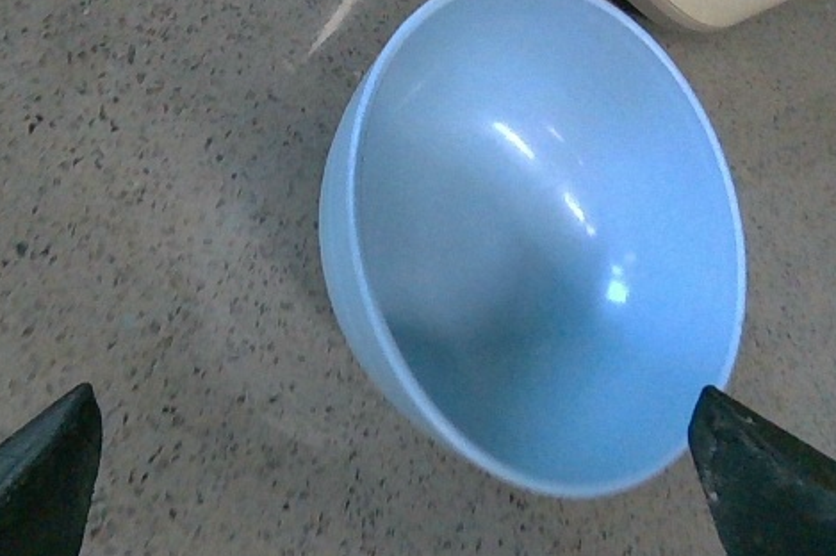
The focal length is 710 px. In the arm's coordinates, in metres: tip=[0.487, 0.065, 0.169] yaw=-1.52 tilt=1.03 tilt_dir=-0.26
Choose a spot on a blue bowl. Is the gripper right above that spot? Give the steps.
Blue bowl: at (539, 234)
Going straight down, the gripper lands at: (166, 486)
Error right in the image ≈ 0.102 m
Error up in the image ≈ 0.082 m
Image right, in the arm's axes = (cos(yaw), sin(yaw)) = (cos(-1.52), sin(-1.52)) = (0.051, -0.999)
Image up, in the arm's axes = (-sin(yaw), cos(yaw)) = (0.999, 0.051)
Move = error right · image right + error up · image up = 0.102 · (0.051, -0.999) + 0.082 · (0.999, 0.051) = (0.087, -0.098) m
Goal = tip + move = (0.487, 0.065) + (0.087, -0.098) = (0.574, -0.033) m
Distance to move = √(0.087² + (-0.098)²) = 0.131 m
Lined up (within 0.02 m)? 0.131 ≥ 0.02, so no
